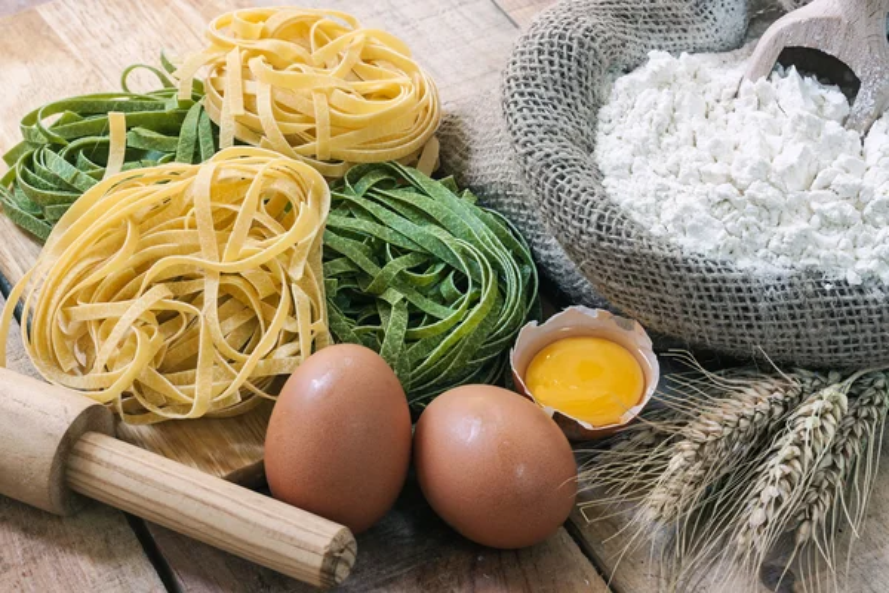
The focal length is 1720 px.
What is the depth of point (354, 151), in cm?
59.0
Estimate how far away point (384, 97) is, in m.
0.616
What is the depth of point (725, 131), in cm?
55.6
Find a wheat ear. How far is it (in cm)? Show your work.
Pixel: (787, 473)
Edges: (740, 565), (854, 377)
Size in the image = √((854 − 740)² + (565 − 377)²) = 220 px
Actual size ≈ 6.4 cm
Distance from the camera = focal length × actual size / size in the image = 1720 × 6.4 / 220 = 50.0 cm
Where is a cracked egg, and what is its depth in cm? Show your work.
Pixel: (585, 369)
Edges: (513, 350), (655, 389)
Size in the image = √((655 − 513)² + (389 − 350)²) = 147 px
Actual size ≈ 4.7 cm
Distance from the camera = focal length × actual size / size in the image = 1720 × 4.7 / 147 = 55.0 cm
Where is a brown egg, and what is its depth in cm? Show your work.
Pixel: (340, 438)
Edges: (335, 521), (345, 344)
Size in the image = √((345 − 335)² + (521 − 344)²) = 177 px
Actual size ≈ 5.0 cm
Distance from the camera = focal length × actual size / size in the image = 1720 × 5.0 / 177 = 48.6 cm
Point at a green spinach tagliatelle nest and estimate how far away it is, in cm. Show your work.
Pixel: (425, 279)
Edges: (345, 178), (500, 377)
Size in the image = √((500 − 345)² + (377 − 178)²) = 252 px
Actual size ≈ 8.3 cm
Distance from the camera = focal length × actual size / size in the image = 1720 × 8.3 / 252 = 56.7 cm
